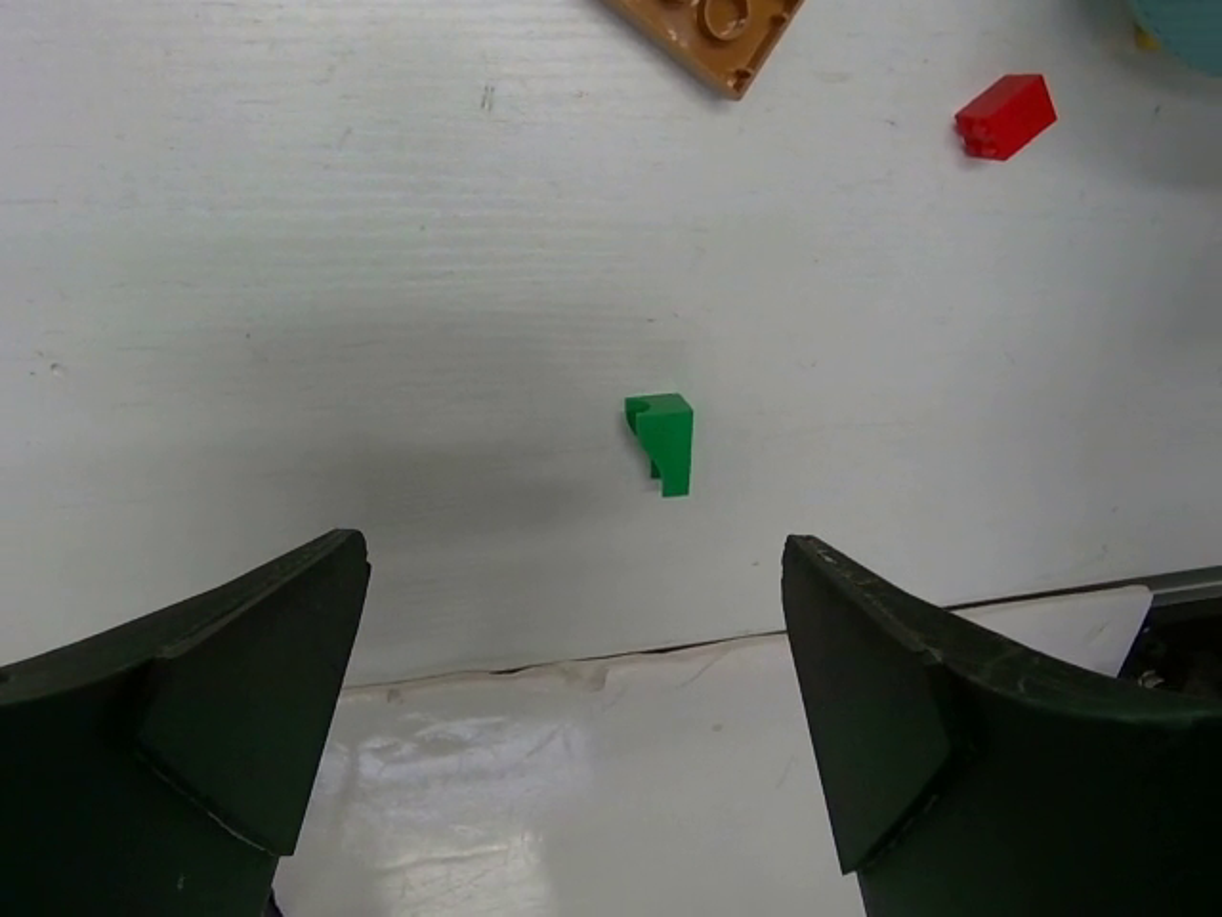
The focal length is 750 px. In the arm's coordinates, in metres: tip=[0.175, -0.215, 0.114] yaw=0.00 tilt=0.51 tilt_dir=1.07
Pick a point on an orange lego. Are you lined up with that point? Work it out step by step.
Orange lego: pixel (722, 39)
Going straight down, the gripper lands at: (497, 383)
Gap right in the picture: about 0.064 m
Gap up in the picture: about 0.097 m
Picture right, in the arm's axes = (cos(yaw), sin(yaw)) = (cos(0.00), sin(0.00)) = (1.000, 0.000)
Picture up, in the arm's axes = (-sin(yaw), cos(yaw)) = (0.000, 1.000)
Move = gap right * picture right + gap up * picture up = 0.064 * (1.000, 0.000) + 0.097 * (0.000, 1.000) = (0.064, 0.097) m
Goal = tip + move = (0.175, -0.215) + (0.064, 0.097) = (0.239, -0.118) m
Length of the move = sqrt(0.064^2 + 0.097^2) = 0.116 m
Lined up (within 0.02 m)? 0.116 >= 0.02, so no
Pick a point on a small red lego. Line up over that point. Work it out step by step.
Small red lego: pixel (1012, 113)
Going straight down, the gripper lands at: (497, 383)
Gap right in the picture: about 0.157 m
Gap up in the picture: about 0.079 m
Picture right, in the arm's axes = (cos(yaw), sin(yaw)) = (cos(0.00), sin(0.00)) = (1.000, 0.000)
Picture up, in the arm's axes = (-sin(yaw), cos(yaw)) = (0.000, 1.000)
Move = gap right * picture right + gap up * picture up = 0.157 * (1.000, 0.000) + 0.079 * (0.000, 1.000) = (0.157, 0.079) m
Goal = tip + move = (0.175, -0.215) + (0.157, 0.079) = (0.332, -0.136) m
Length of the move = sqrt(0.157^2 + 0.079^2) = 0.176 m
Lined up before moving (within 0.02 m)? 0.176 >= 0.02, so no
